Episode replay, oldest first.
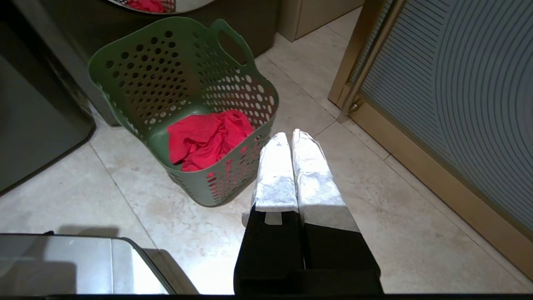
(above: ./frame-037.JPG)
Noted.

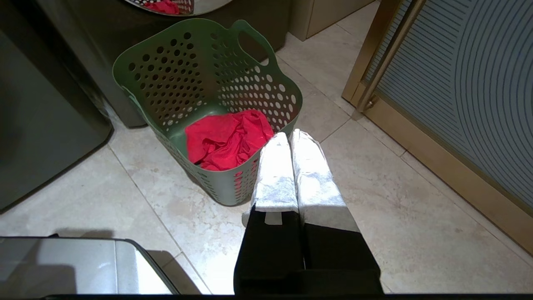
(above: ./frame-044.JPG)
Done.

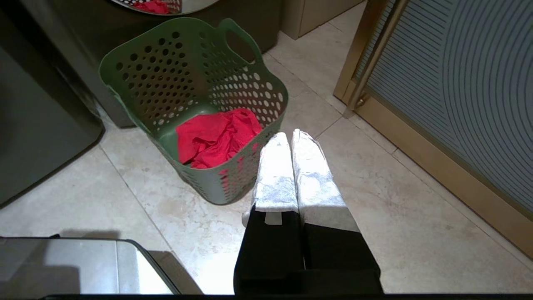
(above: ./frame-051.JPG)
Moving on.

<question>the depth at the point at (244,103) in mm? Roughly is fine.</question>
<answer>718 mm</answer>
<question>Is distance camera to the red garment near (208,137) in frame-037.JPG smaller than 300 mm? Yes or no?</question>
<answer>no</answer>
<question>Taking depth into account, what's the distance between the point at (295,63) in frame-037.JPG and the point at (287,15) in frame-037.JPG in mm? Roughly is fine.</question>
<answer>174 mm</answer>
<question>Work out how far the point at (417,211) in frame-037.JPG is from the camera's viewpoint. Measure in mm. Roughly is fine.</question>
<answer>756 mm</answer>
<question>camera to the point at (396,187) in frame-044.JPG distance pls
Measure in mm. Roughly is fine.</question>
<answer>780 mm</answer>
